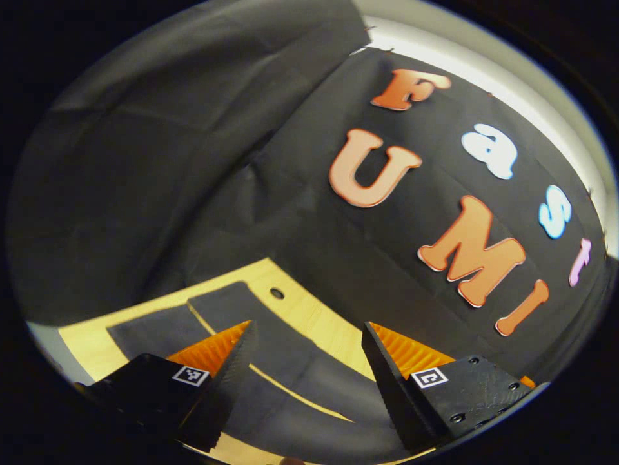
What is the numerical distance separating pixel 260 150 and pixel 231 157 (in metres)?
0.165

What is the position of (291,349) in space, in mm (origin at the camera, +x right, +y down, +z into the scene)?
(-50, 363, 480)

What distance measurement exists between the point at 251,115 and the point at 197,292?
70.8 centimetres

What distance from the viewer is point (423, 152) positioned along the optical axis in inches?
24.64

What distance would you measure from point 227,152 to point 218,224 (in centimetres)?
38.5

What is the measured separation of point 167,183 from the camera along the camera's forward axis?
558 millimetres

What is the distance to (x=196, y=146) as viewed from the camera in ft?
1.836

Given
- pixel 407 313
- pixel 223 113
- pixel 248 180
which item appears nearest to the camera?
pixel 223 113

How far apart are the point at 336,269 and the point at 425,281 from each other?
368 millimetres

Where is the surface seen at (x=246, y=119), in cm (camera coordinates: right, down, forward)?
(-23.5, -47.9, 64.0)

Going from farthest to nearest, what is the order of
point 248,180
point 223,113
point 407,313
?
1. point 248,180
2. point 407,313
3. point 223,113

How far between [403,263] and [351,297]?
272mm

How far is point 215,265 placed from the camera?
3.028 feet

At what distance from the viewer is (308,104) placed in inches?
30.01

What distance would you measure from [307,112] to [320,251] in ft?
2.319

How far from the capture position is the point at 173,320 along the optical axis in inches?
13.43

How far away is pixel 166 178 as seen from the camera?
0.542 meters

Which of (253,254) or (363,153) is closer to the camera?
(363,153)

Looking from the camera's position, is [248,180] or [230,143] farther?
[248,180]

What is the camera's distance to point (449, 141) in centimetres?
56.3

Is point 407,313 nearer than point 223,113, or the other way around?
point 223,113

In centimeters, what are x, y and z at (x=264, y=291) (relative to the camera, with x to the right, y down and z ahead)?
(-15.7, 23.0, 67.3)

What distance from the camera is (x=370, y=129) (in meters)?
0.733
